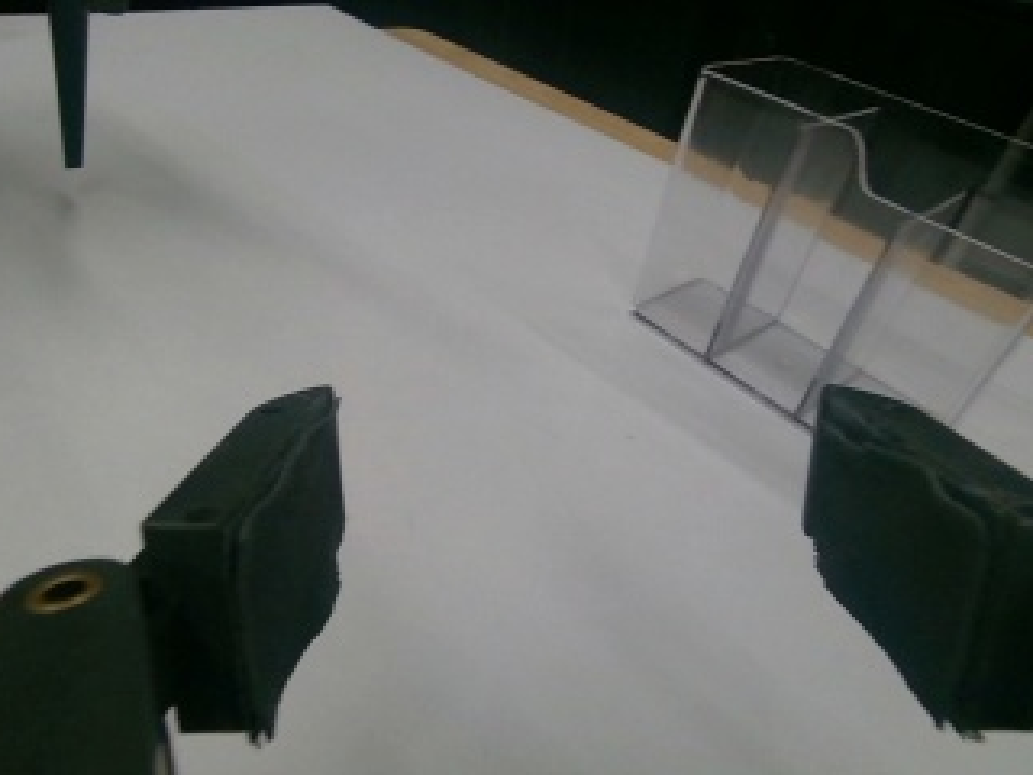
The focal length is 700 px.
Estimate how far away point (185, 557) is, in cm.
6.3
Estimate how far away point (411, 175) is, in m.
0.375
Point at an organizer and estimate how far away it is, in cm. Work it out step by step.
Position in the image: (876, 234)
Edges: (665, 193), (1027, 323)
Size in the image = sqrt((1027 - 665)^2 + (323 - 193)^2) = 385 px
Physical size ≈ 12.4 cm
Depth = focal length * physical size / size in the image = 700 * 12.4 / 385 = 22.5 cm
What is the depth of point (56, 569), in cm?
6.4
